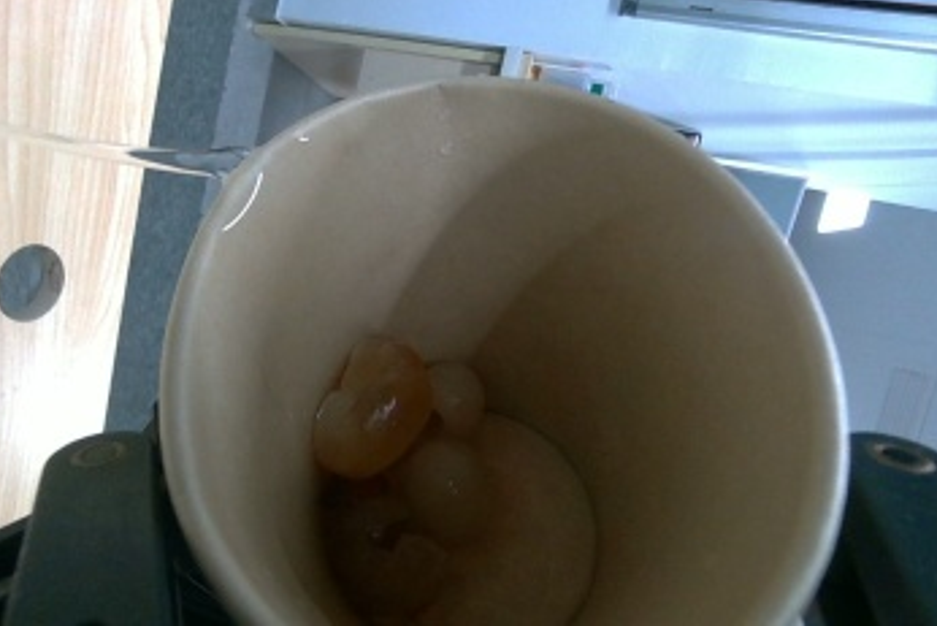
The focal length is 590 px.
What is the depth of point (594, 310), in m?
0.11
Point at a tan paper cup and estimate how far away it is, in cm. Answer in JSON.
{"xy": [486, 218], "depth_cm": 10.7}
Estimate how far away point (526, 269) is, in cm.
11.6
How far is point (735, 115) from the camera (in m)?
1.48
